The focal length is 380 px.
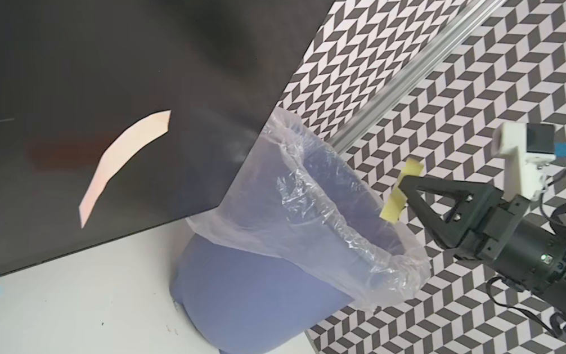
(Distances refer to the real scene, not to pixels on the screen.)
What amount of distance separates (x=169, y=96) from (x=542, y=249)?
1.171 feet

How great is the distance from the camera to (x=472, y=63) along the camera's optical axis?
0.81 meters

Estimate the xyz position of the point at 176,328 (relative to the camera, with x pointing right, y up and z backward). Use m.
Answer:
(-0.153, -0.204, -0.520)

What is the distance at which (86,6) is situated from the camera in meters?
0.13

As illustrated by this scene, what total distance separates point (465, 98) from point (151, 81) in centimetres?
75.2

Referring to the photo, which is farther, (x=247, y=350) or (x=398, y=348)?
(x=398, y=348)

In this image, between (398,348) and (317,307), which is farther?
(398,348)

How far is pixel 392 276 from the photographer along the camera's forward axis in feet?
1.51

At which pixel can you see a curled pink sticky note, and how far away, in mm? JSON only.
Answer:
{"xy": [120, 161], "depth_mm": 205}

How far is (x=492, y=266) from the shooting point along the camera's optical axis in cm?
40.2

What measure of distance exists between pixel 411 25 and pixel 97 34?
67.2 cm

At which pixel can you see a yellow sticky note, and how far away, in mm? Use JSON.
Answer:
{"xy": [400, 198], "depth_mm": 434}

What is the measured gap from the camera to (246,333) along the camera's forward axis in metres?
0.50

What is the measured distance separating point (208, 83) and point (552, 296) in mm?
359

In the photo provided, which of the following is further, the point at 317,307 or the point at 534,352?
the point at 534,352

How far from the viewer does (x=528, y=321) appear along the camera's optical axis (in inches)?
28.44

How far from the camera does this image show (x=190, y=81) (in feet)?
0.70

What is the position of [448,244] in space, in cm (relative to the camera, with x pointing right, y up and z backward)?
(14.8, -5.9, -39.0)

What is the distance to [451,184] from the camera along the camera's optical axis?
410mm
